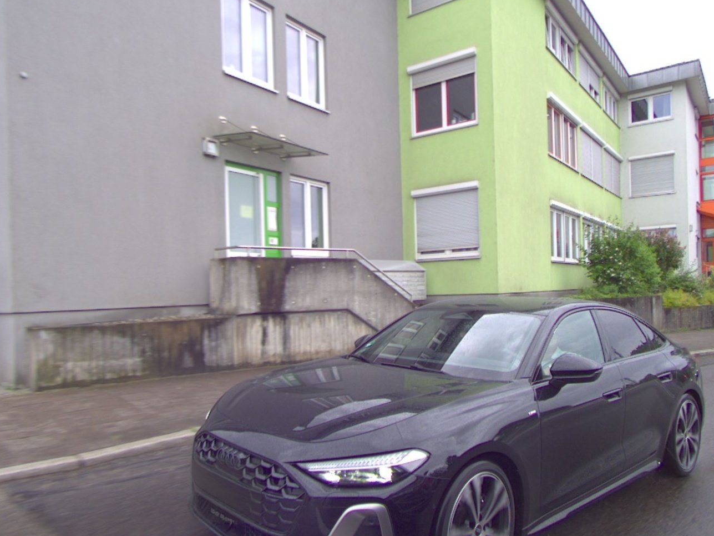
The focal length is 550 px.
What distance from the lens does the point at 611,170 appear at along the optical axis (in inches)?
972

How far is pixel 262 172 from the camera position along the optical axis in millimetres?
10949

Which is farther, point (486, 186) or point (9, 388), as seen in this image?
point (486, 186)

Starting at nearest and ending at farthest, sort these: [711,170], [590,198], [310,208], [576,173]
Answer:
1. [310,208]
2. [576,173]
3. [590,198]
4. [711,170]

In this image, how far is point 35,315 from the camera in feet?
23.6

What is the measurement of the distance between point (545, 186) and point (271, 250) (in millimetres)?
9489

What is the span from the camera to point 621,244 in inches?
682

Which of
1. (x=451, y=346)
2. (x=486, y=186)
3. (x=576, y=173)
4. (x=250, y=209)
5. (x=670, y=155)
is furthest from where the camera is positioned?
(x=670, y=155)

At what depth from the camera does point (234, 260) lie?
355 inches

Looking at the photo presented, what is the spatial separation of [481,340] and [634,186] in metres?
25.2

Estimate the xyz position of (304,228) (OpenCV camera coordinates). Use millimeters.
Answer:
(-1148, -831, 11959)

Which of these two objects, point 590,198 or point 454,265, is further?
point 590,198

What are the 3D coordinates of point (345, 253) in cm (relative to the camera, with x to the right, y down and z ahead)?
(-26, -33, 1295)

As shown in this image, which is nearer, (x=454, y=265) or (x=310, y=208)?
(x=310, y=208)

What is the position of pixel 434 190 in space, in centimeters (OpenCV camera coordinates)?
(202, -193, 1458)

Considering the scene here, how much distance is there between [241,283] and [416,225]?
7.08 meters

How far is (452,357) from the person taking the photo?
16.3 feet

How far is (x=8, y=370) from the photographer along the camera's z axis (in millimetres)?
7033

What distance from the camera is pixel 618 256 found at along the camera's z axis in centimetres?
1720

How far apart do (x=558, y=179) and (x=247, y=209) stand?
11355 millimetres

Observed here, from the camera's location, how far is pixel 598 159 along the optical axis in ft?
74.4

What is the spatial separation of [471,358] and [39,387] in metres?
5.56

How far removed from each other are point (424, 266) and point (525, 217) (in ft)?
10.9
